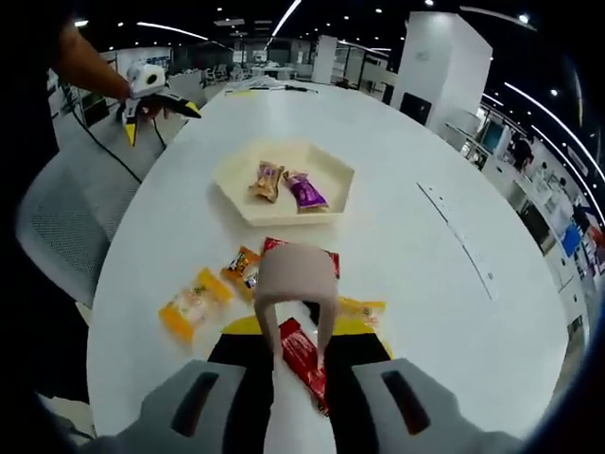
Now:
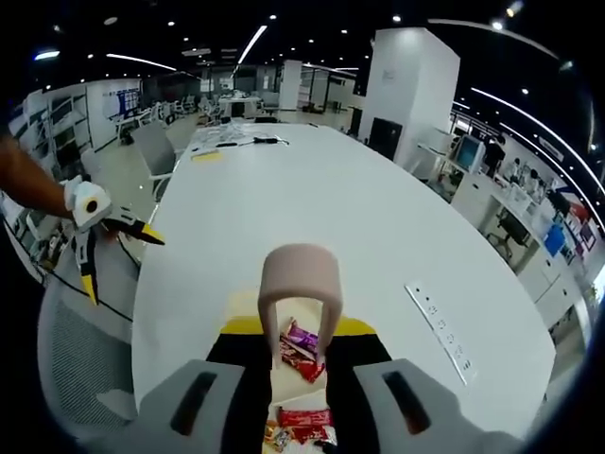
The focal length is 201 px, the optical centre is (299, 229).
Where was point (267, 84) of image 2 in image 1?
[302, 59]
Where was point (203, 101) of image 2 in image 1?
[235, 70]
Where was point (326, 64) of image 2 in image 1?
[361, 43]
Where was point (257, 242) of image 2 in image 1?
[279, 133]
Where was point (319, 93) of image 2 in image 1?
[353, 70]
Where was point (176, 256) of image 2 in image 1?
[203, 138]
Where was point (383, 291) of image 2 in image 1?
[395, 178]
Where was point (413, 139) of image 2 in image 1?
[442, 118]
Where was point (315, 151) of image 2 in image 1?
[342, 101]
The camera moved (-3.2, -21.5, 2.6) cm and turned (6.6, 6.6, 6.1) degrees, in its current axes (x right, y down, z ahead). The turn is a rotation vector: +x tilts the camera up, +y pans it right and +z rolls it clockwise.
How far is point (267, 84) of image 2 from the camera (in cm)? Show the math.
In image 1: (302, 59)
Lens distortion: too large to triangulate
Depth ≈ 572.1 cm
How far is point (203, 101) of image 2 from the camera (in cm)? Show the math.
In image 1: (235, 70)
Lens distortion: too large to triangulate
Depth ≈ 506.6 cm
